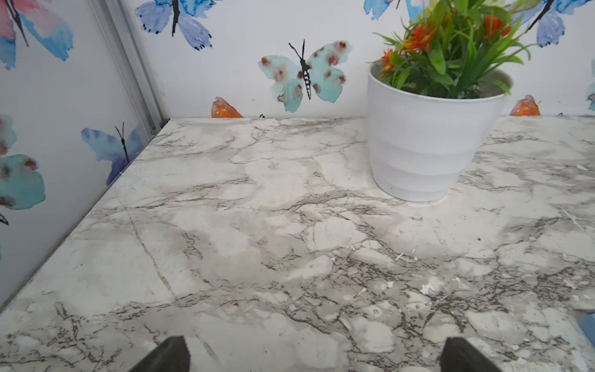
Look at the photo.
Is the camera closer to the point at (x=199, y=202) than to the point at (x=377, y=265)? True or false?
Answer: false
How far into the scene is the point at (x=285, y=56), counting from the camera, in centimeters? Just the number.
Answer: 44.6
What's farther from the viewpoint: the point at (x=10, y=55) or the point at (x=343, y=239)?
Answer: point at (x=10, y=55)
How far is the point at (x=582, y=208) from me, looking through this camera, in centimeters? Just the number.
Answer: 26.8
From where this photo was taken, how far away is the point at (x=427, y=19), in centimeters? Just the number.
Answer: 21.9
